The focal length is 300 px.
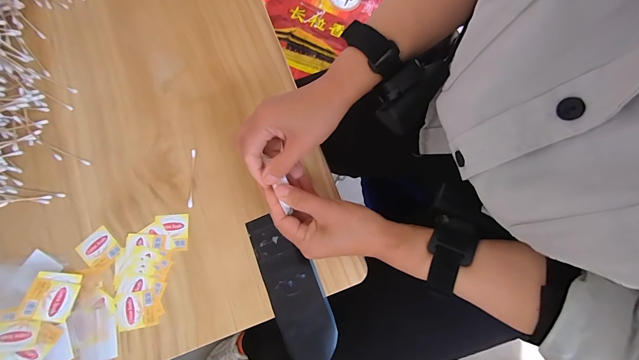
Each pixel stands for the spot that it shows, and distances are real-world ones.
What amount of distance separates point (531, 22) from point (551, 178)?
8.5 cm

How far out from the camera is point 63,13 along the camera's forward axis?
42.4cm

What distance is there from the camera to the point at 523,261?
23.1 centimetres

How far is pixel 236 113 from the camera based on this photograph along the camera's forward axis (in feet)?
1.30

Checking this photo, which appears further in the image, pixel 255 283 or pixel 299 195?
pixel 255 283

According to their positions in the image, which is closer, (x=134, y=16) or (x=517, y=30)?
(x=517, y=30)

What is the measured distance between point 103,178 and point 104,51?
18.2 cm

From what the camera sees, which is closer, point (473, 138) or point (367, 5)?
point (473, 138)

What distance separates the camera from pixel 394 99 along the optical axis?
0.883ft

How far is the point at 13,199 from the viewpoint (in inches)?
14.15

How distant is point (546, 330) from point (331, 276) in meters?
0.21

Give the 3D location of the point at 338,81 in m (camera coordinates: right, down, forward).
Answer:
(0.017, -0.090, 0.275)

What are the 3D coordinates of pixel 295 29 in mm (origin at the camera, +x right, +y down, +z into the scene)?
(-79, -502, 1008)

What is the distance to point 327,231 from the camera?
0.914 ft

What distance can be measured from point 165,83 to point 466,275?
0.42 metres

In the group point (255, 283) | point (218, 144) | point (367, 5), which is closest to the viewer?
point (255, 283)

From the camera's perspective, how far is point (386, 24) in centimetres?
26.1

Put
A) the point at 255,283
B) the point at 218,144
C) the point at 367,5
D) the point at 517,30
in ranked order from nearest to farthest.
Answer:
the point at 517,30 → the point at 255,283 → the point at 218,144 → the point at 367,5

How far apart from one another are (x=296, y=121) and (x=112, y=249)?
0.27 m

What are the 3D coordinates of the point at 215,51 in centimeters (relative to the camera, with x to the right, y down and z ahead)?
(-14.3, -17.8, 41.6)

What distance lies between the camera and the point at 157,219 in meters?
0.36

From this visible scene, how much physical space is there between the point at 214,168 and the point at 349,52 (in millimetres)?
212

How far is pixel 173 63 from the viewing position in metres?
0.41
